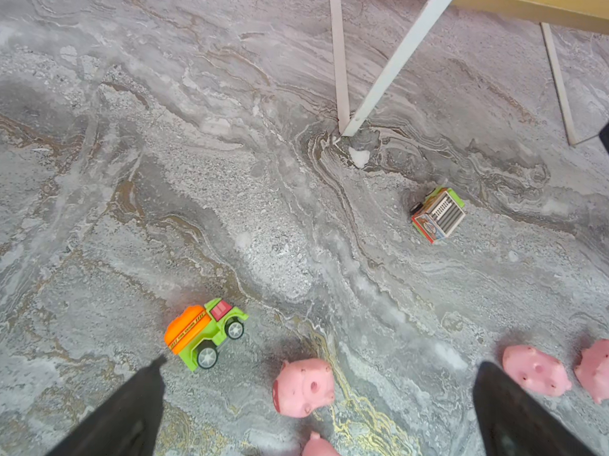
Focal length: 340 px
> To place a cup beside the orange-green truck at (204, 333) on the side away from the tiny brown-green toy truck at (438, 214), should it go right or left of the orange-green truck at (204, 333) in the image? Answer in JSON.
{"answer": "left"}
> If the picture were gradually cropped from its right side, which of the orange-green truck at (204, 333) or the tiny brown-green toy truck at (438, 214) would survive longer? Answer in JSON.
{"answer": "the orange-green truck"}
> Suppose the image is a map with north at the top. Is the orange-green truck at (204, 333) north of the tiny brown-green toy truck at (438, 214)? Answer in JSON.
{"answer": "no"}
